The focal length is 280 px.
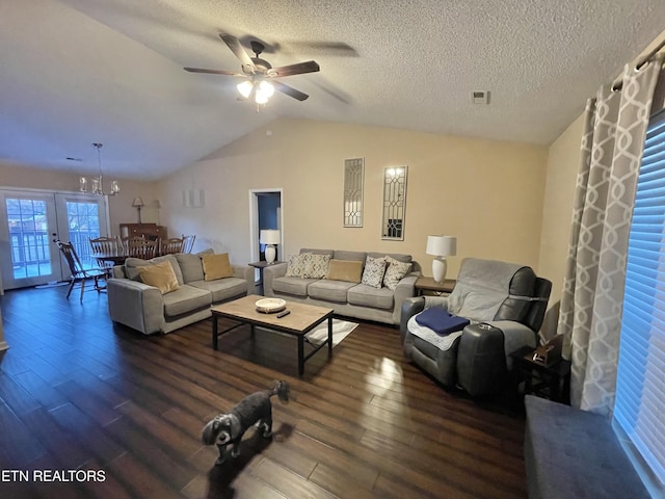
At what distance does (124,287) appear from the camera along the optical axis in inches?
129

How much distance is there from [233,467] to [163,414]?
0.75 m

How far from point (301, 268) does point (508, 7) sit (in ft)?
12.1

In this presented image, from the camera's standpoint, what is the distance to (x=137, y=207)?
22.4 feet

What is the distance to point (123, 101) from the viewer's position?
12.3 ft

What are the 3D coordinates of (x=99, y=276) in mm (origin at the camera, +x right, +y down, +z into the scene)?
(-4051, 460, 4809)

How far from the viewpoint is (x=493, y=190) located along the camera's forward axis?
12.0 ft

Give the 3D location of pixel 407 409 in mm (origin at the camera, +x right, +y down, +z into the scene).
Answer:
(562, 1190, 2066)

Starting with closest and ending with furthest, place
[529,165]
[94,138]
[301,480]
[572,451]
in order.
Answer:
[572,451] < [301,480] < [529,165] < [94,138]

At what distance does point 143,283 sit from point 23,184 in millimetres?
4131

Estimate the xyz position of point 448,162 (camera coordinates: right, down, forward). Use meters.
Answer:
(1.62, -1.21, 3.87)

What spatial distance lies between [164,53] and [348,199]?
2.97 meters

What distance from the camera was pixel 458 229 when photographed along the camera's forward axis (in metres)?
3.91

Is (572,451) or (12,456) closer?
(572,451)

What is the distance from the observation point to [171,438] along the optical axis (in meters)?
1.76

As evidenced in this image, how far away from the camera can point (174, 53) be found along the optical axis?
3098 mm

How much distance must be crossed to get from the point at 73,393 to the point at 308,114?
4.39 meters

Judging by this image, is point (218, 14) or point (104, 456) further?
point (218, 14)

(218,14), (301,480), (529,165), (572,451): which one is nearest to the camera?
(572,451)

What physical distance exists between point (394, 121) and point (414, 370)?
304 cm

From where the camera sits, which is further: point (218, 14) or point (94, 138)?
point (94, 138)

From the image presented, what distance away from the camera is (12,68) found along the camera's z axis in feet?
9.52

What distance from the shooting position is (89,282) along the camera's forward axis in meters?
5.87
